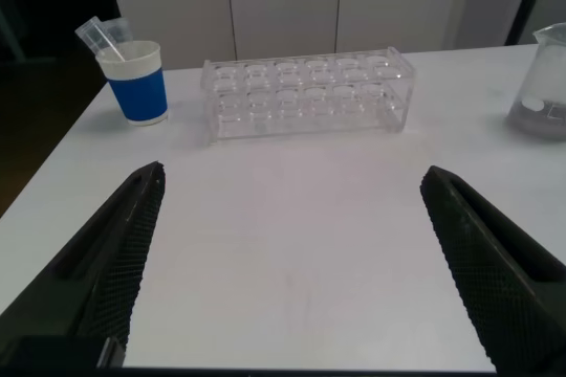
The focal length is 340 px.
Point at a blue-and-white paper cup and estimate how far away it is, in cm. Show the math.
Location: (133, 74)
Edges: (126, 42), (137, 124)
Span in the image = √((137 - 126)² + (124 - 42)²) = 83 px
Actual span ≈ 10.6 cm
Depth = focal length × actual span / span in the image = 340 × 10.6 / 83 = 43.4 cm
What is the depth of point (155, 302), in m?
0.255
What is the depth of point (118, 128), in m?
0.461
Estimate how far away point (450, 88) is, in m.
0.482
